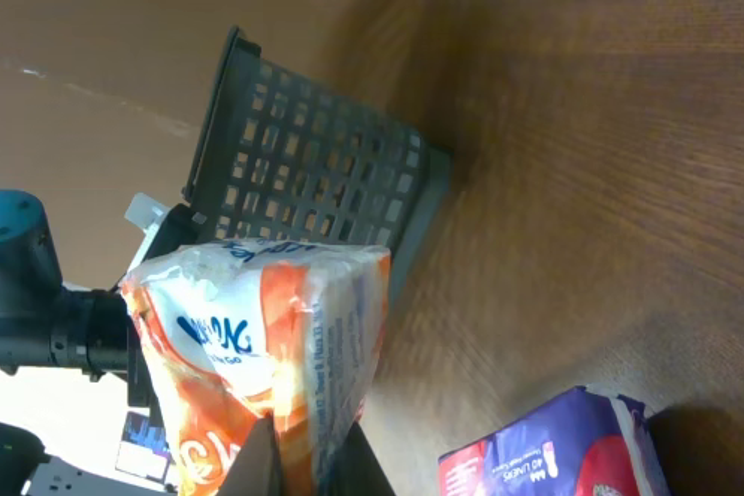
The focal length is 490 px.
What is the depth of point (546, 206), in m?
0.38
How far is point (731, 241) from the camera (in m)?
0.23
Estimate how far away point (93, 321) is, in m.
0.33
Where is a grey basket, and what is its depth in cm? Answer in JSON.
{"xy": [315, 171], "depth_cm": 53.6}
